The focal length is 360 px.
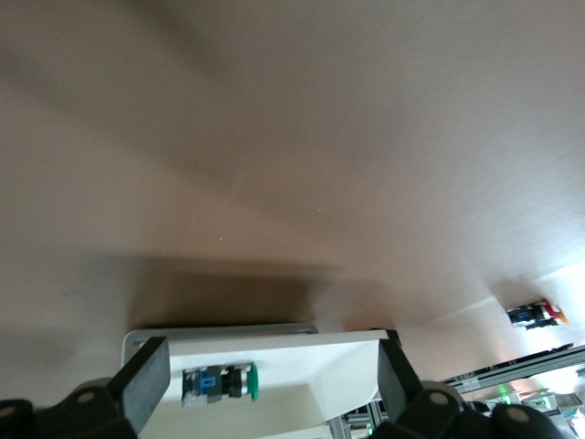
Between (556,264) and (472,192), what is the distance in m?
0.321

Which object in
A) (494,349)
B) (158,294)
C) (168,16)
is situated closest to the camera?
(168,16)

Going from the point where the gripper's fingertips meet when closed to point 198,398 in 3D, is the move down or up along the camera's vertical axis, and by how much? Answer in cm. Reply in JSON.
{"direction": "down", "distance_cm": 11.5}

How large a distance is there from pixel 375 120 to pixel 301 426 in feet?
1.440

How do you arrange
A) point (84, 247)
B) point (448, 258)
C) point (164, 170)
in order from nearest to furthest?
1. point (164, 170)
2. point (84, 247)
3. point (448, 258)

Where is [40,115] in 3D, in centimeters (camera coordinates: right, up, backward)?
(-14.6, 6.2, -20.2)

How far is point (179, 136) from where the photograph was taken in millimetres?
230

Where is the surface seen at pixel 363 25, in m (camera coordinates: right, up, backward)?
(0.037, 0.107, -0.190)

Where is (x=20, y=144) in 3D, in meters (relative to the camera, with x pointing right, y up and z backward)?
(-0.169, 0.048, -0.215)

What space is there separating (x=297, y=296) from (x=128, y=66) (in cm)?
35.4

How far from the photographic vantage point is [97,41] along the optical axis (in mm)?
175

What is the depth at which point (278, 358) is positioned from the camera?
16.17 inches

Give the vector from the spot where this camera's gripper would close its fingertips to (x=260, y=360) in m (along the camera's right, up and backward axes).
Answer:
(-0.029, -0.095, -0.240)

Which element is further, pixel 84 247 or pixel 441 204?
pixel 441 204

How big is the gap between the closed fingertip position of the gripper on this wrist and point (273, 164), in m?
0.147

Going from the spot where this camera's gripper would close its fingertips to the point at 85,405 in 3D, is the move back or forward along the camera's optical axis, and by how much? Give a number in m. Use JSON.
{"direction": "back", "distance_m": 0.064}

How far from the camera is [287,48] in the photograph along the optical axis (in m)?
0.193

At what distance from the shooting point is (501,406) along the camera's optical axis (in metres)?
0.101

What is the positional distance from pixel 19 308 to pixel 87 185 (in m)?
0.231

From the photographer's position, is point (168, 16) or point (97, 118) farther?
point (97, 118)

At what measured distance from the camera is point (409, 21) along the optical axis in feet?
0.629

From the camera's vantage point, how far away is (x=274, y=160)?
0.262 metres

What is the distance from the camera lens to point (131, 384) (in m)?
0.118

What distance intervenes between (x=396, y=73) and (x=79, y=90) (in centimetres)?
18.4

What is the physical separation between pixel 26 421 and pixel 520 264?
1.912 ft

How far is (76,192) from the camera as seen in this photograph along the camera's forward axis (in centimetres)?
25.5

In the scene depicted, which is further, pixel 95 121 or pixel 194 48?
pixel 95 121
